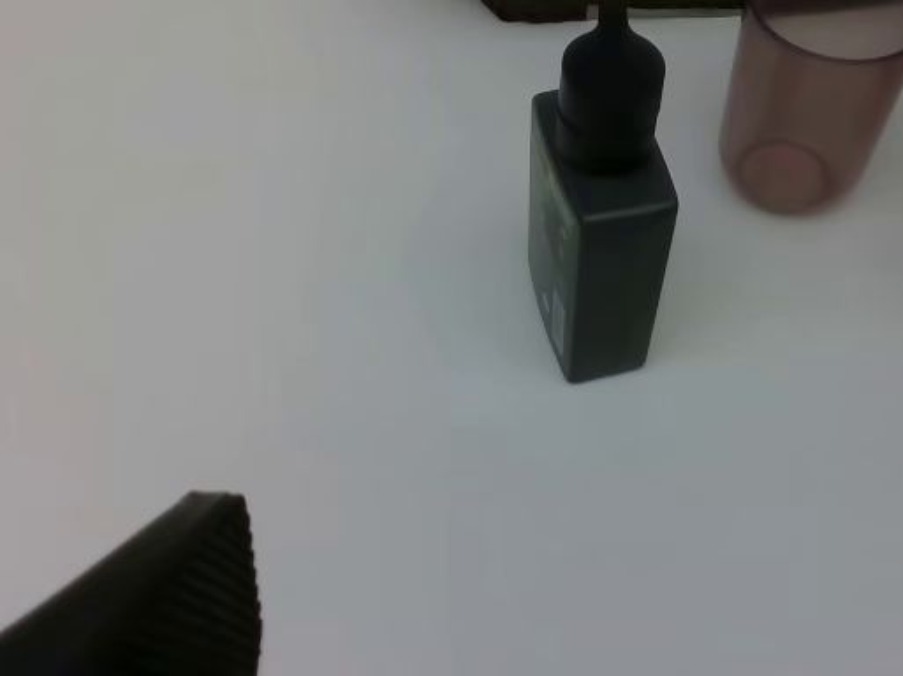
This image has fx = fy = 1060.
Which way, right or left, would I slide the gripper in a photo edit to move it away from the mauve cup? Left
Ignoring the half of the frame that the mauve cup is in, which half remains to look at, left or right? Left
